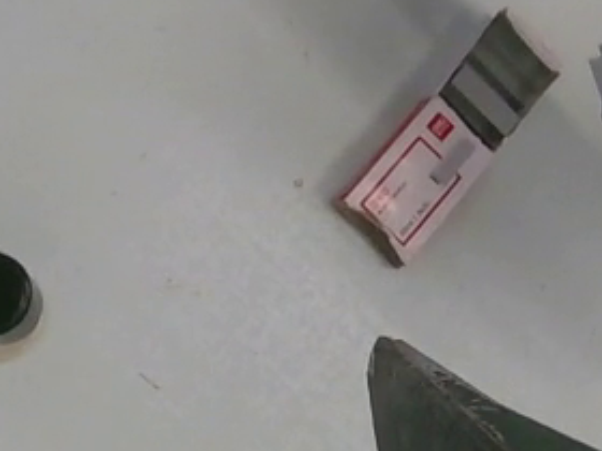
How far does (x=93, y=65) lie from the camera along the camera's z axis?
1.109 feet

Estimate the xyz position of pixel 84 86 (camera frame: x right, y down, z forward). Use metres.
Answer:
(-0.088, -0.056, 0.335)

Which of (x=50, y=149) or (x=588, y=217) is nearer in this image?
(x=50, y=149)

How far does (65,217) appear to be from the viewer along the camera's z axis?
32.2 cm

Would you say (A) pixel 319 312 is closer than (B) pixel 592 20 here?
Yes

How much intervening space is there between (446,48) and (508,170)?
0.207ft

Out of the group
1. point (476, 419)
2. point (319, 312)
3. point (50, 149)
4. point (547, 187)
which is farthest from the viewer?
point (547, 187)

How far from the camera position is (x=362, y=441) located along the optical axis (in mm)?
350

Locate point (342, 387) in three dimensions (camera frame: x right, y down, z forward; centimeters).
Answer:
(1.7, 6.8, 35.1)

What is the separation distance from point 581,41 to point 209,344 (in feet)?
0.786

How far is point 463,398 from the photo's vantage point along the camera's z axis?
11.6 centimetres

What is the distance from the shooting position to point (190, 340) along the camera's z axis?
33.1 centimetres

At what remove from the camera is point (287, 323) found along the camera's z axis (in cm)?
34.7

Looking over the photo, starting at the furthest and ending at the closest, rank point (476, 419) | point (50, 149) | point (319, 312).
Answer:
point (319, 312), point (50, 149), point (476, 419)

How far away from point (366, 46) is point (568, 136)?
0.356ft

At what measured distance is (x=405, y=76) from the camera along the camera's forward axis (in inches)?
15.37

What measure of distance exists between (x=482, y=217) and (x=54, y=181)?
19.0 cm

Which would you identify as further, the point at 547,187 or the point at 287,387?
the point at 547,187

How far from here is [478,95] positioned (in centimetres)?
39.3

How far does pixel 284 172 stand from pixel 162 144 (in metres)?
0.054

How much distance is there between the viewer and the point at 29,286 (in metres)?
0.256

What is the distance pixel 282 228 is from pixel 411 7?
12.4 centimetres

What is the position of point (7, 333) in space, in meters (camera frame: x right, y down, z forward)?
(-0.094, 0.035, 0.259)
